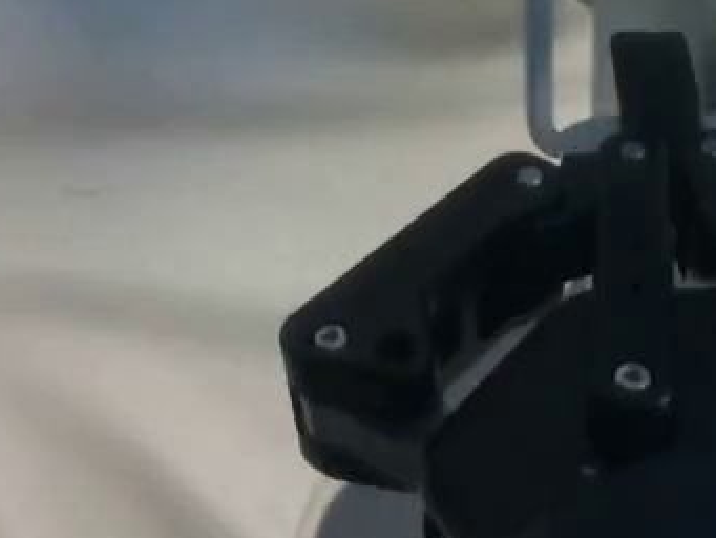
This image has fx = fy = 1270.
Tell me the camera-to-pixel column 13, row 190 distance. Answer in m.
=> 0.477
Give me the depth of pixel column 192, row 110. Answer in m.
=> 0.501
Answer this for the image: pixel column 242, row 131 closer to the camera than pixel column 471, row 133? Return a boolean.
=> True
